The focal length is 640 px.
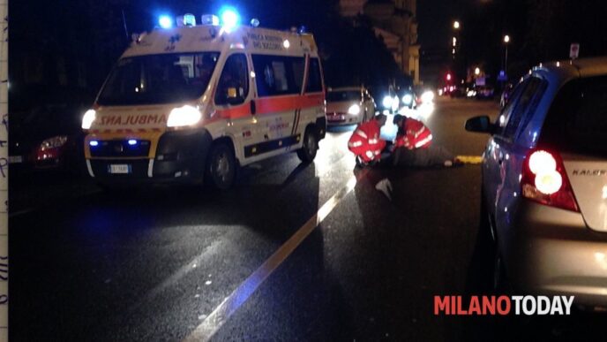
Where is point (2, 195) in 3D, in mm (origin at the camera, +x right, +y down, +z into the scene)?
(-1246, 102, 2645)

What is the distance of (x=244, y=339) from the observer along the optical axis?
431 centimetres

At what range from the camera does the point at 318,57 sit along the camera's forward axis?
43.7ft

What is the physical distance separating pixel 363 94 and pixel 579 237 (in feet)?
63.6

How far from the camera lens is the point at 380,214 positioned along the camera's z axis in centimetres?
804

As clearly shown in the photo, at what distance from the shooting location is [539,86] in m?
4.57

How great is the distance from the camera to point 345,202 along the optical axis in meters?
8.76

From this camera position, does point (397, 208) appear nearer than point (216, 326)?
No

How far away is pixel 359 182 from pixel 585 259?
6846mm

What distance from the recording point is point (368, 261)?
5992 millimetres

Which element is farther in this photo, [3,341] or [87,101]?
[87,101]

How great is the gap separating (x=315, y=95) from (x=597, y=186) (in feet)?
31.7

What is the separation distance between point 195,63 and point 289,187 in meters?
2.40

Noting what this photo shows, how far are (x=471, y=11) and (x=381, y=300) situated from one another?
228ft

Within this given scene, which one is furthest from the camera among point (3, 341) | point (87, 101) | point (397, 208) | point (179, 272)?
point (87, 101)

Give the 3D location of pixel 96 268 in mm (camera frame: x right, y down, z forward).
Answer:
(-1950, 915, 6027)

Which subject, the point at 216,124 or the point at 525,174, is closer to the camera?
the point at 525,174

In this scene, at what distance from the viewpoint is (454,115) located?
98.9 ft

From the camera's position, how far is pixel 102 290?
541 centimetres

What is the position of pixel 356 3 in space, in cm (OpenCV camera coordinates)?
(609, -1913, 7300)

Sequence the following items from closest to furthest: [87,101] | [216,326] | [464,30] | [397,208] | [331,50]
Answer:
[216,326]
[397,208]
[87,101]
[331,50]
[464,30]

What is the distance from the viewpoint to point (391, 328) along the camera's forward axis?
445cm

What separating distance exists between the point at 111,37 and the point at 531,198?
20010 millimetres
